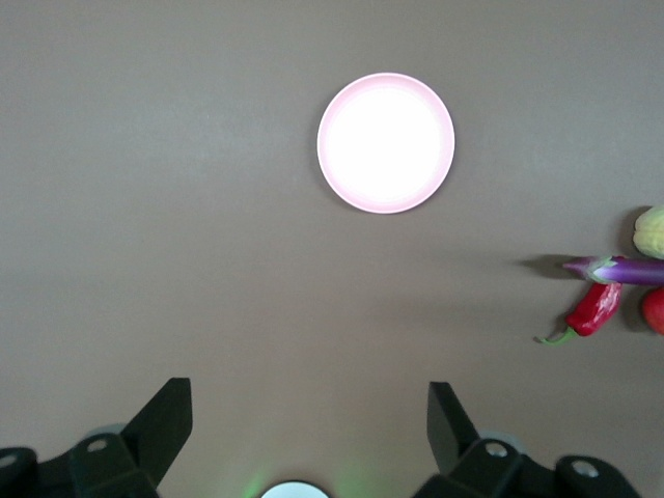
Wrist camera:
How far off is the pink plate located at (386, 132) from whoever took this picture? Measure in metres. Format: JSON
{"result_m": 0.595}
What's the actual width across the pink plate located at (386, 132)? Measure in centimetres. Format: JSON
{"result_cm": 19.7}
